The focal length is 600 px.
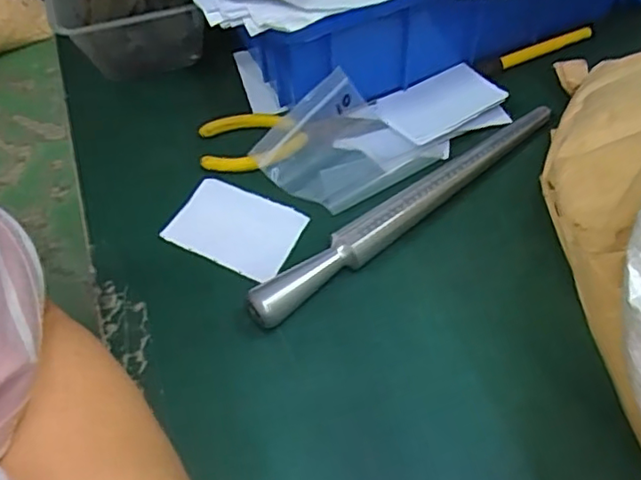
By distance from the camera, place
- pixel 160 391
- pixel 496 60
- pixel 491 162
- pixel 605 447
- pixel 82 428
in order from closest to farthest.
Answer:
pixel 82 428 → pixel 605 447 → pixel 160 391 → pixel 491 162 → pixel 496 60

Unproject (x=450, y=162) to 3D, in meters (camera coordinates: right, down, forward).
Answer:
(0.081, -0.049, 0.370)

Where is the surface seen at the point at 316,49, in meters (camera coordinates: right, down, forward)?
(-0.002, -0.113, 0.353)

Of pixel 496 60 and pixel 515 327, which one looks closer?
pixel 515 327

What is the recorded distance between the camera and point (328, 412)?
11.90 inches

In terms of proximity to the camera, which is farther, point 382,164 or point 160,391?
point 382,164

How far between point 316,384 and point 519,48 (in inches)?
11.39

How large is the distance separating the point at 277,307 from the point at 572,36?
308mm

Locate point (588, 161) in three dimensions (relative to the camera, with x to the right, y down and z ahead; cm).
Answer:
(12.1, -3.6, 26.6)

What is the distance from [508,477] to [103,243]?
26.2 cm

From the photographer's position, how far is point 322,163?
384 mm

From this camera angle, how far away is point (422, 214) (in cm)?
35.6

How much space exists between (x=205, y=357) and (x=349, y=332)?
7.8 centimetres

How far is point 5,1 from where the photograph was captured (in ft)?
6.80

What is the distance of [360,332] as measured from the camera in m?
0.33

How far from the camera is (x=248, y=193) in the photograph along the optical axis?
38.3cm

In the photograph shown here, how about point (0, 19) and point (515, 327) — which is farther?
point (0, 19)

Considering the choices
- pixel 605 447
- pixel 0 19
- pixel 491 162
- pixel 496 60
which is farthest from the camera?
pixel 0 19

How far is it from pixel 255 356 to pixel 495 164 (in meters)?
0.19

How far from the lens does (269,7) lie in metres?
0.33

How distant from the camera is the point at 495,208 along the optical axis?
36.2cm

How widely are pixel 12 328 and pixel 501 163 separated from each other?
29.2 cm

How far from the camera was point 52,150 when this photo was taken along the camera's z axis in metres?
1.60
